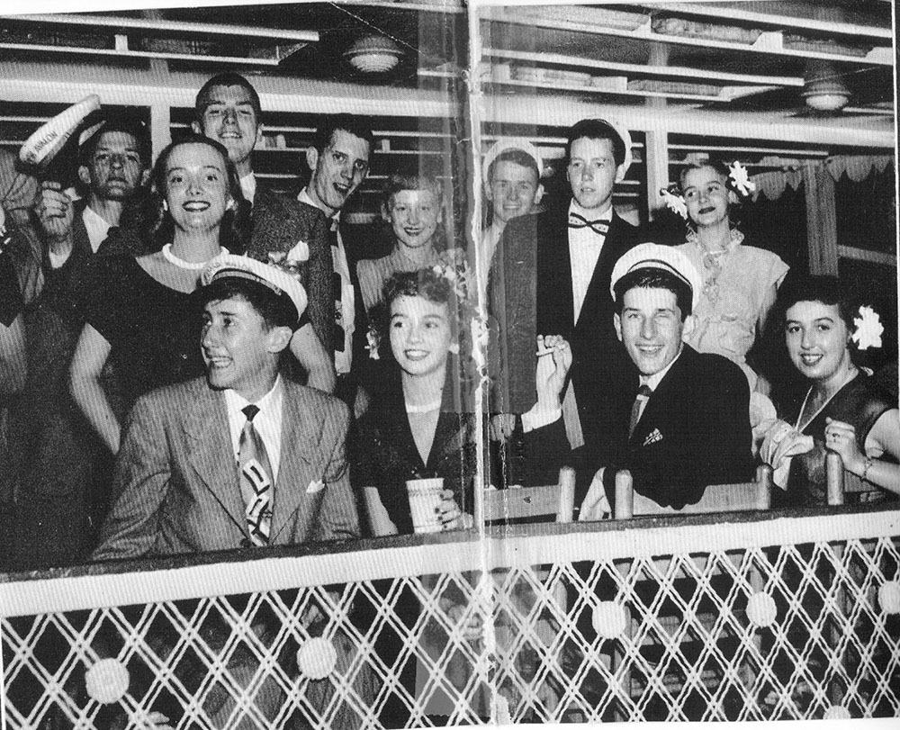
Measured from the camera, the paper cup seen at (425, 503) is 294 centimetres away.
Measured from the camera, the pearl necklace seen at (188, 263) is 291 centimetres away.
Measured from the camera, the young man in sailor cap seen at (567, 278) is 298 centimetres away.
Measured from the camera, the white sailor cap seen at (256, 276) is 293 centimetres away.
